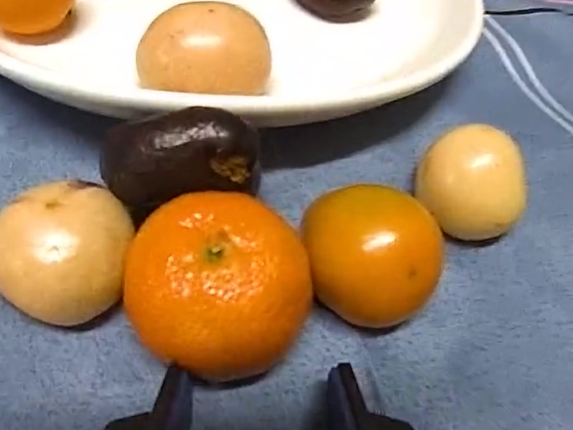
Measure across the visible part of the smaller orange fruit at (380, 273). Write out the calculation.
True span ≈ 3.8 cm
Opposite edges: (360, 184), (392, 325)
Span in the image = √((392 − 360)² + (325 − 184)²) = 145 px
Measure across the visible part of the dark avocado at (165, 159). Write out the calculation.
True span ≈ 4.2 cm
Opposite edges: (100, 169), (258, 145)
Span in the image = √((258 − 100)² + (169 − 145)²) = 160 px
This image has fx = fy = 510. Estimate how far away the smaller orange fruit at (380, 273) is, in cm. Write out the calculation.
Distance = focal length × true span ÷ span in the image = 510 × 3.8 ÷ 145 = 13.4 cm
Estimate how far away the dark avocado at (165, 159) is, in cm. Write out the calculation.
Distance = focal length × true span ÷ span in the image = 510 × 4.2 ÷ 160 = 13.4 cm
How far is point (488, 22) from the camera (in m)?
0.241
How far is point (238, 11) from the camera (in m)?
0.159
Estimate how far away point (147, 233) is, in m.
0.114
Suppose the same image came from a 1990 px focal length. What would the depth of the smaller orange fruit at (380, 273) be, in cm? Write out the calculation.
Distance = focal length × true span ÷ span in the image = 1990 × 3.8 ÷ 145 = 52.2 cm
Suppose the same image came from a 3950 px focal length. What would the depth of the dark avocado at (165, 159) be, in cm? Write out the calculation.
Distance = focal length × true span ÷ span in the image = 3950 × 4.2 ÷ 160 = 103.7 cm
